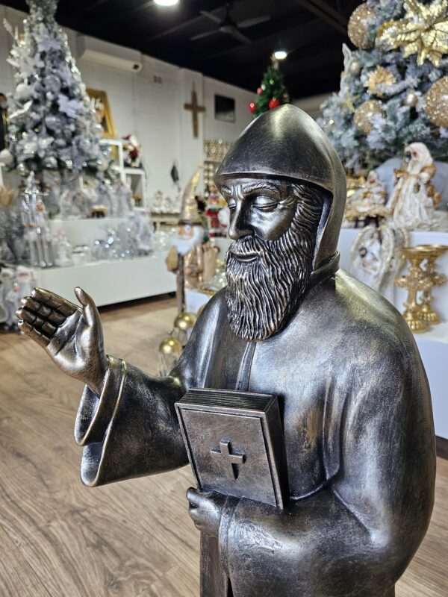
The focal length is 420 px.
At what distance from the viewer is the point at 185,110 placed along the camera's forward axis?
7.60 meters

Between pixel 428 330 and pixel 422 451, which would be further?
pixel 428 330

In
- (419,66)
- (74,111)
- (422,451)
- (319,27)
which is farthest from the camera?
(319,27)

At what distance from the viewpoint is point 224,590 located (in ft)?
2.35

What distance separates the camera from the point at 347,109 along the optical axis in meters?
2.69

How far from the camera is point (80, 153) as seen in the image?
4445 mm

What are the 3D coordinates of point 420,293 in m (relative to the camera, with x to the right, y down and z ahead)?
(1.00, -0.02, 2.16)

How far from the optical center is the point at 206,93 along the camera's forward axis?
7973 millimetres

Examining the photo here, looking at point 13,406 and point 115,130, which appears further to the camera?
point 115,130

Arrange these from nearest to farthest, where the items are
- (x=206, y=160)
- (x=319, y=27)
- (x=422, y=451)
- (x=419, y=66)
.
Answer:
(x=422, y=451) → (x=419, y=66) → (x=319, y=27) → (x=206, y=160)

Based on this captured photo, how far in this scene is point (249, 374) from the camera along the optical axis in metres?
0.62

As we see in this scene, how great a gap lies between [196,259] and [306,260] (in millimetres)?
2242

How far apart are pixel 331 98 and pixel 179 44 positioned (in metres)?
4.88

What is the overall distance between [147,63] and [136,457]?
742cm

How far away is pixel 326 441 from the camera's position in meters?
0.58

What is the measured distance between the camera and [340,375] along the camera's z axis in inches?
21.8

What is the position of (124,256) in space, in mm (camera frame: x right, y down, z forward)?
(-1078, -456, 4594)

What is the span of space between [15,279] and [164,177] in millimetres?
4447

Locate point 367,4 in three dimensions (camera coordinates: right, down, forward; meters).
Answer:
(0.84, -1.72, 2.48)

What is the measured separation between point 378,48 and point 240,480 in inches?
105

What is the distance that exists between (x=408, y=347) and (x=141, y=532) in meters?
1.22

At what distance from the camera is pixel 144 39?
20.9 ft

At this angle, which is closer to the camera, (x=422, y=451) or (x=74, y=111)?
(x=422, y=451)
